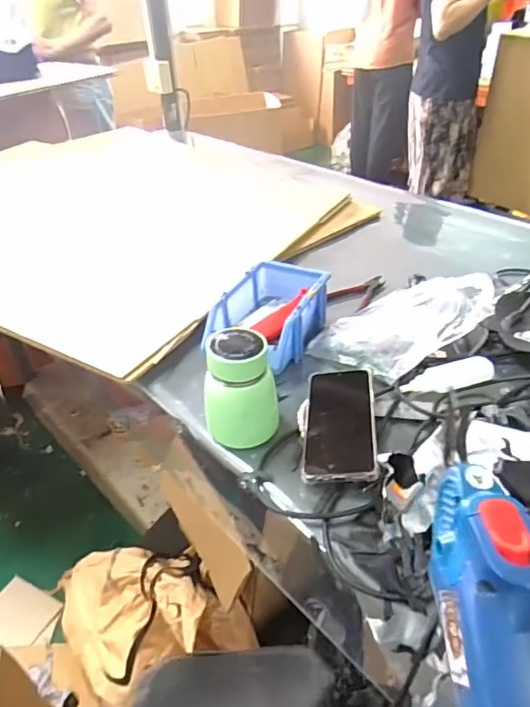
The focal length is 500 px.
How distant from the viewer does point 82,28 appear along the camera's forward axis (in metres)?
2.280

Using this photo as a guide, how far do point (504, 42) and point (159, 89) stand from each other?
1.348 m

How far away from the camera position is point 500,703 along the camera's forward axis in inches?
6.51

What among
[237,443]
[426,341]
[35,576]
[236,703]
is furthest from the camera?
[35,576]

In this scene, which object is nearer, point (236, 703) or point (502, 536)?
point (502, 536)

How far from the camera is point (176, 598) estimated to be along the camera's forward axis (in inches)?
35.24

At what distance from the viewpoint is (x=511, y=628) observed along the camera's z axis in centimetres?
16.7

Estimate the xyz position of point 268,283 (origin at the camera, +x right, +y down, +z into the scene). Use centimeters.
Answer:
(0.5, -10.9, 77.1)

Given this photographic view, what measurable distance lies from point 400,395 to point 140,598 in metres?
0.736

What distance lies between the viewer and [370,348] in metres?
0.652

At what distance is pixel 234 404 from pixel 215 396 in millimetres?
23

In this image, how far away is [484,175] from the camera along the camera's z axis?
217.4 cm

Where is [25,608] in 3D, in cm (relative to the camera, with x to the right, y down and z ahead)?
(-62.0, 65.8, 128.9)

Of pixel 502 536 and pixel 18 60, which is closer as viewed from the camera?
pixel 502 536

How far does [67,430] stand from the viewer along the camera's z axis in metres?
1.528

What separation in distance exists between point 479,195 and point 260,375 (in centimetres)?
208.2

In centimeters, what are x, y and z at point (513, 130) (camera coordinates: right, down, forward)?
(99.7, -89.5, 200.1)

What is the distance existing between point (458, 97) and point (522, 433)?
1975 mm

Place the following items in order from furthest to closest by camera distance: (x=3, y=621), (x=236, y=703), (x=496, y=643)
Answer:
1. (x=3, y=621)
2. (x=236, y=703)
3. (x=496, y=643)

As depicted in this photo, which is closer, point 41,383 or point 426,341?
point 426,341

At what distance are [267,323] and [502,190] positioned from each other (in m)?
1.861

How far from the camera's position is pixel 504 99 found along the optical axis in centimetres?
198.0

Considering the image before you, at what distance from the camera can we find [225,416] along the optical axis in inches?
21.67
